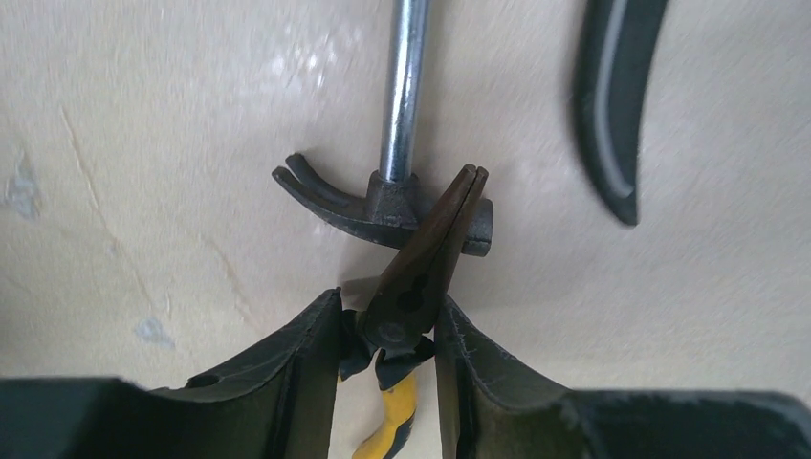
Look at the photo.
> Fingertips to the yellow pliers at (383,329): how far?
2.4 centimeters
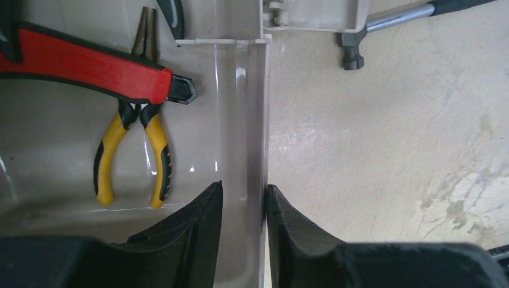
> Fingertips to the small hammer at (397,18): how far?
20.0 centimeters
